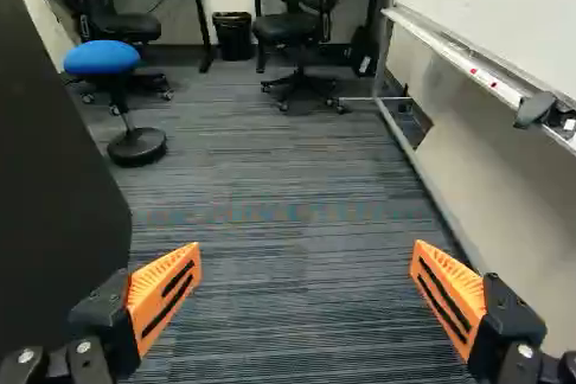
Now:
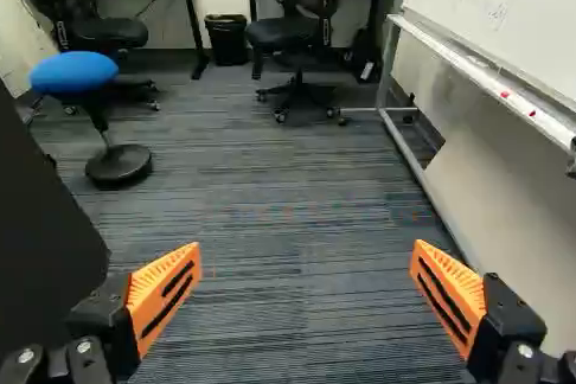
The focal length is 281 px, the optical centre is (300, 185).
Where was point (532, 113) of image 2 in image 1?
[494, 84]
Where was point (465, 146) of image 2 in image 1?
[448, 125]
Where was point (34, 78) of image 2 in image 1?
[67, 63]
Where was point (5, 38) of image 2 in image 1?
hidden
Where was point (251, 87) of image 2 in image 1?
[256, 79]
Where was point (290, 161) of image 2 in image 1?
[293, 144]
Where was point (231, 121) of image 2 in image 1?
[238, 109]
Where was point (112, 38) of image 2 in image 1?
[129, 31]
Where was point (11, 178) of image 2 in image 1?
[64, 134]
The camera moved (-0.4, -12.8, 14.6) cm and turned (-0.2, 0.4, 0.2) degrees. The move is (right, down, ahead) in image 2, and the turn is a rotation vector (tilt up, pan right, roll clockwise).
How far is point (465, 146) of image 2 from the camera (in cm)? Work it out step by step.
In image 1: (448, 125)
Lens distortion: small
Corrected for the turn = (448, 125) rotated by (0.2, -0.4, -0.2) degrees = (445, 124)
Shift in y = 124 − 146 = -22 px
Pixels from centre = 124 − 185 = -61 px
Depth = (focal length × move down − pixels from centre × move ahead) ÷ shift = (281 × (-12.8) − (-61) × 14.6) ÷ (-22) = (-3596.8 − (-890.6)) ÷ (-22) = -2706.2 ÷ (-22) = 123.0 cm
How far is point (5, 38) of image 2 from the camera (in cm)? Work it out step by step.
In image 1: hidden, so can't triangulate
Depth by eye ≈ 190.8 cm
